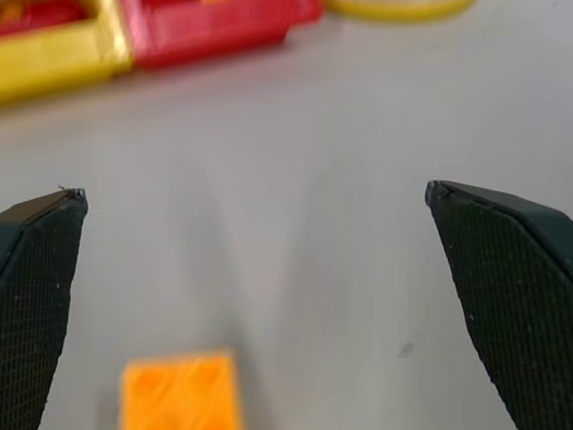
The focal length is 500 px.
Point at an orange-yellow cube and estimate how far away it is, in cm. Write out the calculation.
Position in the image: (180, 416)
Endpoints: (119, 415), (243, 415)
Size in the image = 243 - 119 = 124 px
Physical size ≈ 3.3 cm
Depth = focal length * physical size / size in the image = 500 * 3.3 / 124 = 13.3 cm
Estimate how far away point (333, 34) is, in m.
0.342
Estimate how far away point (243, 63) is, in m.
0.317
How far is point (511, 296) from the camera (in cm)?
7.5
